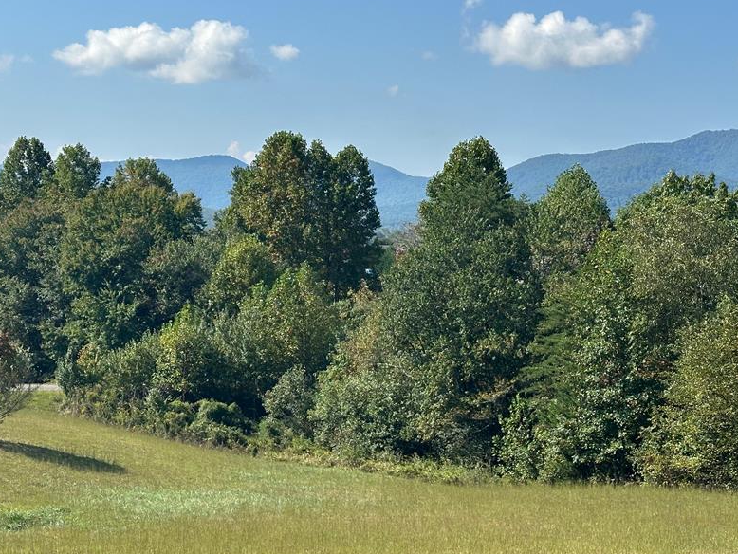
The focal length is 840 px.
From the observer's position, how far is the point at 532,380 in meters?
48.8

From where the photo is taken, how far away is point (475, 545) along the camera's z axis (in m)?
23.9

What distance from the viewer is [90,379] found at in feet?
204

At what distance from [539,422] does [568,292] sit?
734 cm

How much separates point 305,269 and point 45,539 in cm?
4481

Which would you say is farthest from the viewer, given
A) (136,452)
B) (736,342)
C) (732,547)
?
(136,452)

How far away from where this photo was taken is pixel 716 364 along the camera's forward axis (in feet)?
124

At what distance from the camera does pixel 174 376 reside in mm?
59952

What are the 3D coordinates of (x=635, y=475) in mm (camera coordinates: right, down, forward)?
(13050, 9743, 42292)

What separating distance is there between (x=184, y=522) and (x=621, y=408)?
2364cm

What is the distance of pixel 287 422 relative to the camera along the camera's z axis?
58.3 m

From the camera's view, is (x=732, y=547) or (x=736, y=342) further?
(x=736, y=342)

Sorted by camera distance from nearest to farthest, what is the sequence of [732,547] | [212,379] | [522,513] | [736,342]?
[732,547]
[522,513]
[736,342]
[212,379]

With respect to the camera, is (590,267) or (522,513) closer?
(522,513)

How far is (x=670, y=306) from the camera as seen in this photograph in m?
43.7

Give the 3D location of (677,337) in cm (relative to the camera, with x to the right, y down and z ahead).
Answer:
(1553, 301, 4314)

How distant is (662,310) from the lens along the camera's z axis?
4392 centimetres

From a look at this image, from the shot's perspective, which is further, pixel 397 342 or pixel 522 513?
pixel 397 342

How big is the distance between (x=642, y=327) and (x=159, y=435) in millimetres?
31638

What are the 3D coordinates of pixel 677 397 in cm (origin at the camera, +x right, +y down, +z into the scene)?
(1429, 554, 3982)

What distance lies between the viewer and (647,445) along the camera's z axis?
4101 cm

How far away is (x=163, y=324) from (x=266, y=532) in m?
44.6

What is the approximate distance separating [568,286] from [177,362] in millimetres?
28407
